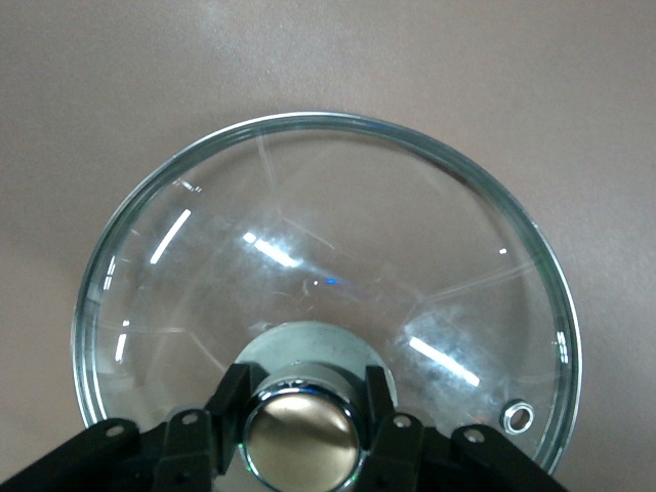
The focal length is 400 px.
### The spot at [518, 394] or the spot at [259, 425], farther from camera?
The spot at [518, 394].

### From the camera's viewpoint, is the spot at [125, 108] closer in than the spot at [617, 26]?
No.

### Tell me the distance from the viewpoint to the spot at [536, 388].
216 millimetres.

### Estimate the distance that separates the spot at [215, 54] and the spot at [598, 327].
238 millimetres.

